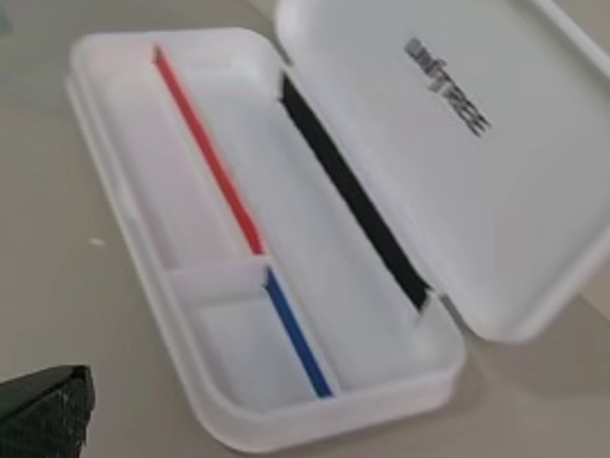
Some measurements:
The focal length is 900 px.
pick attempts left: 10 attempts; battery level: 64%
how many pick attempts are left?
there are 10 attempts left.

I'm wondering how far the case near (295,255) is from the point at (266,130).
approximately 7.2 cm

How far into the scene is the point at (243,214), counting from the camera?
approximately 32.8 cm

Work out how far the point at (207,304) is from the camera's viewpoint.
approximately 29.3 cm

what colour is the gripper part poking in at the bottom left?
it's black.

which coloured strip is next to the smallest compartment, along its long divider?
the blue strip is next to the smallest compartment.

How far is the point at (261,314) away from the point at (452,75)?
approximately 10.9 cm

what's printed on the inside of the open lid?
it has the word unitree in dark letters.

